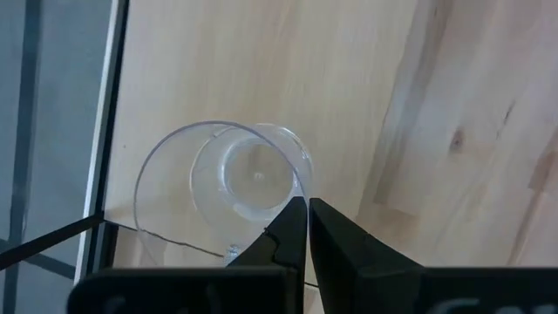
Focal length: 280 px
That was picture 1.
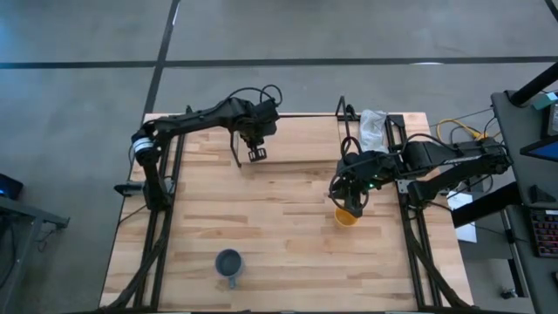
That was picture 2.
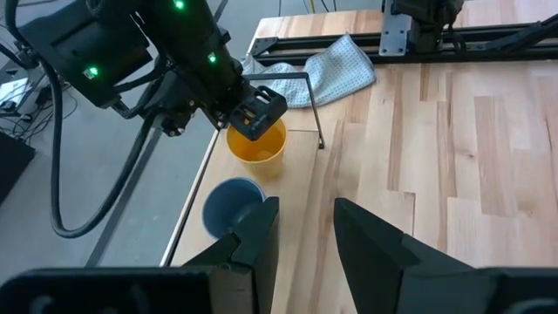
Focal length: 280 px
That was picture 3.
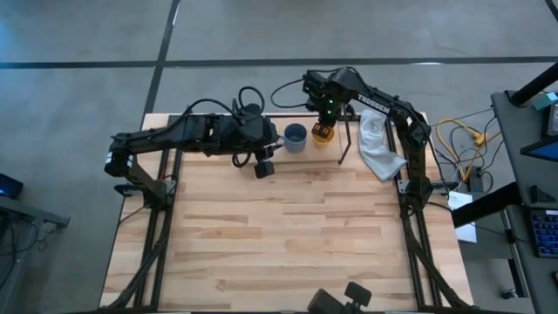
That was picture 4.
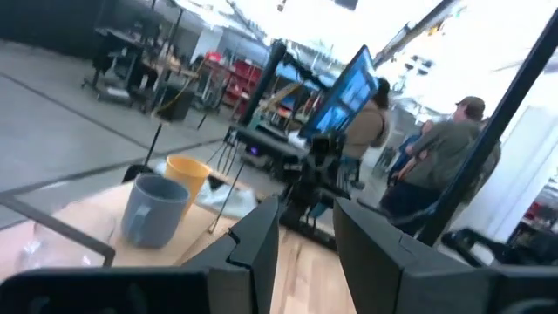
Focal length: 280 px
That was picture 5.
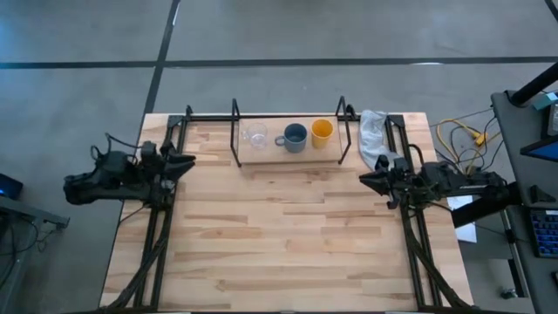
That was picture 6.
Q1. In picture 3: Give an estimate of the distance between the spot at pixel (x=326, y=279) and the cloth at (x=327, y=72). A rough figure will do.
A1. about 16 inches

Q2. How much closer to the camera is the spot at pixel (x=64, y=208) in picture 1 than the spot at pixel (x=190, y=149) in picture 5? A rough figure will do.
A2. 74 inches

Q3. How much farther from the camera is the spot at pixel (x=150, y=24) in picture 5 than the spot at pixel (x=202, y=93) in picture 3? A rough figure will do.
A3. 155 inches

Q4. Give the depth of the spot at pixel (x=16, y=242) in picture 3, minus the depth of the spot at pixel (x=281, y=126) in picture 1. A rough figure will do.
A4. 59 inches

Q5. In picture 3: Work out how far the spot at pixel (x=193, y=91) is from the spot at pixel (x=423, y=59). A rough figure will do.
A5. about 19 inches

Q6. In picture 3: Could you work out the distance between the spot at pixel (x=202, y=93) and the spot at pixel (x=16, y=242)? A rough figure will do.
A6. about 85 inches

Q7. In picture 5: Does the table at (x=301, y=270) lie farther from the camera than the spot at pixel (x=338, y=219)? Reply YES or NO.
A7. YES

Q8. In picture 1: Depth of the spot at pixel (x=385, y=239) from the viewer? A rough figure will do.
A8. about 10 inches

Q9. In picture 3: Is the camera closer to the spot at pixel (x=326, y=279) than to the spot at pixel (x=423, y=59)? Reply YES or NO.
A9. YES

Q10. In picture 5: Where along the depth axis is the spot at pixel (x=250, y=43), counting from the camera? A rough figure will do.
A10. about 182 inches

